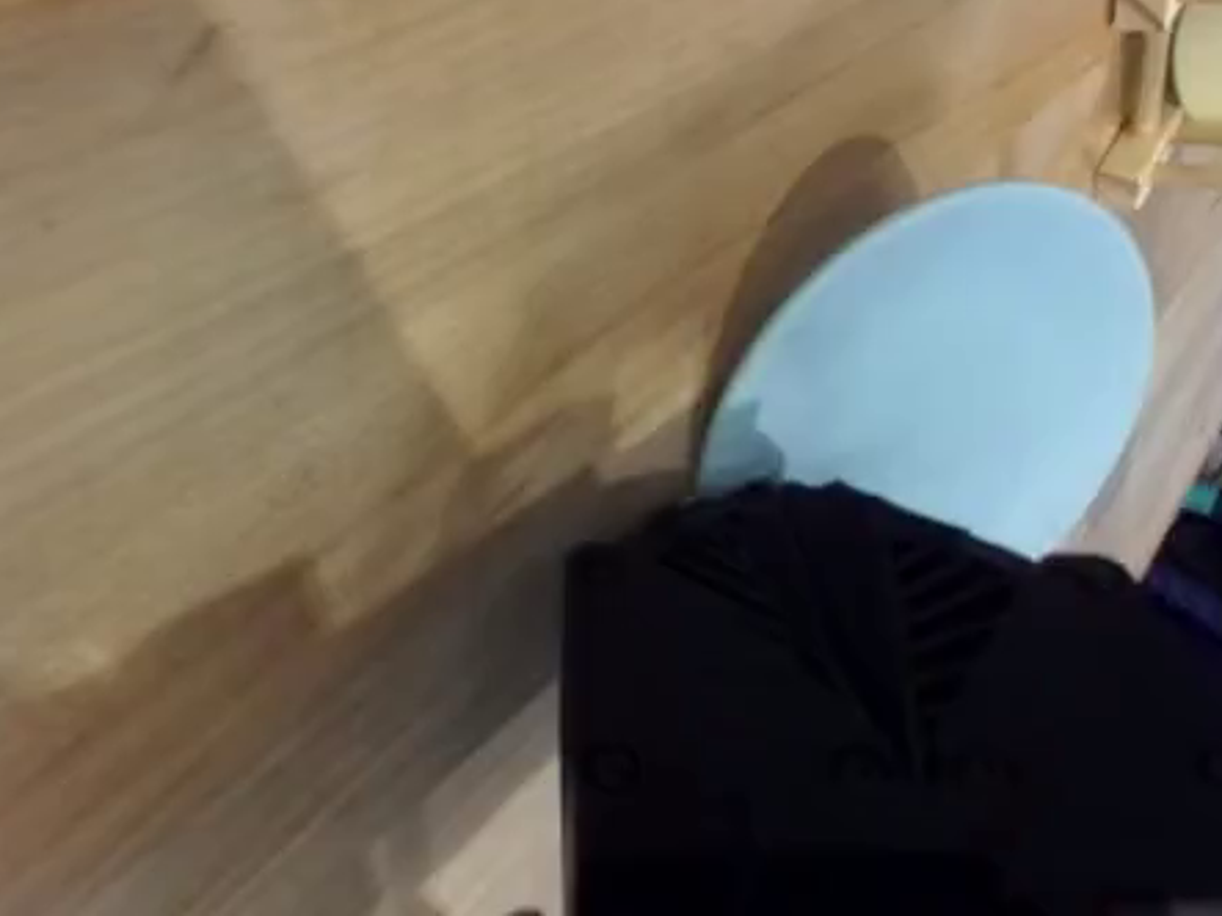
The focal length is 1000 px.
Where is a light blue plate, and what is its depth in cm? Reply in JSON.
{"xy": [942, 376], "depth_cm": 18.0}
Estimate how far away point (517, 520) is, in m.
0.159
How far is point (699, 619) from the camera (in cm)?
12.0
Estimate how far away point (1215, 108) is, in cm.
36.0
